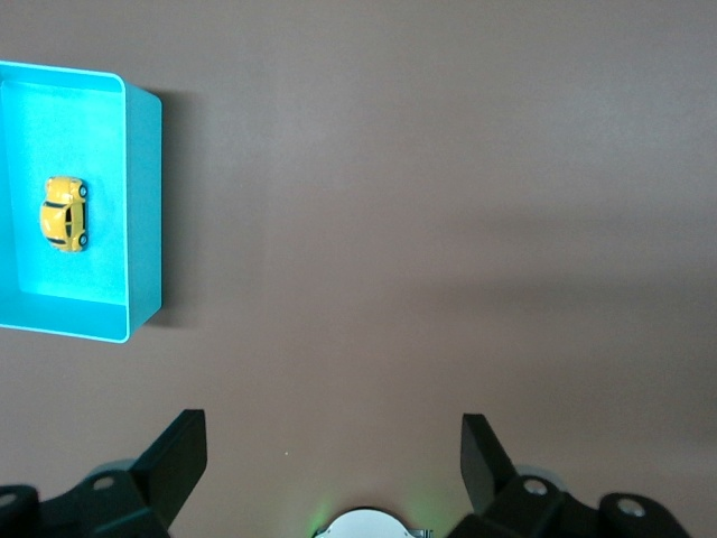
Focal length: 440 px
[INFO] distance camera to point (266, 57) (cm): 55.3
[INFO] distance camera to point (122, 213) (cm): 61.3
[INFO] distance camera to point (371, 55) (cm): 54.5
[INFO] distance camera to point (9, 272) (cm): 63.0
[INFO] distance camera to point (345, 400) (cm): 66.4
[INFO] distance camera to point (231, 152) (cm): 58.5
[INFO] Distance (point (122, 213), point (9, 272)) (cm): 19.6
